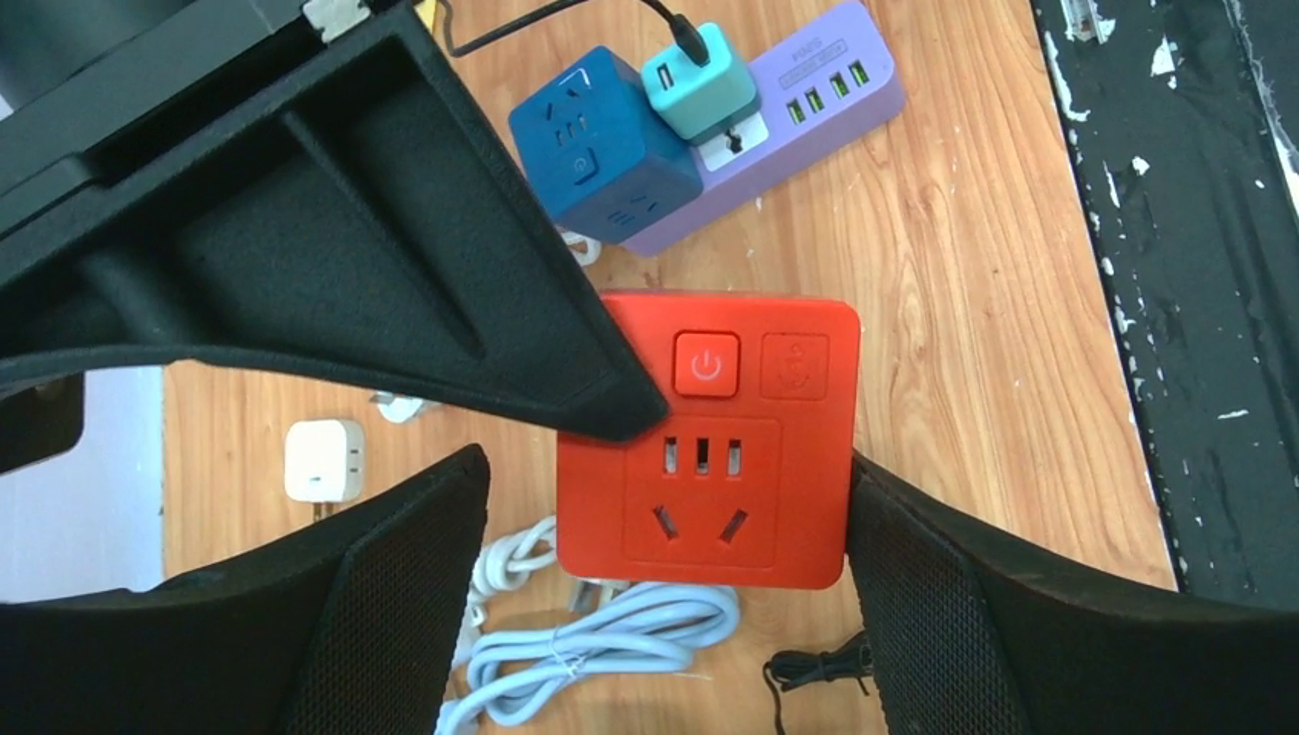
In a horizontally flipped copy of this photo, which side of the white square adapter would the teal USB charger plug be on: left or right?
left
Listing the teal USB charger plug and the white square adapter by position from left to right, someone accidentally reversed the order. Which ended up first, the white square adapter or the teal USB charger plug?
the teal USB charger plug
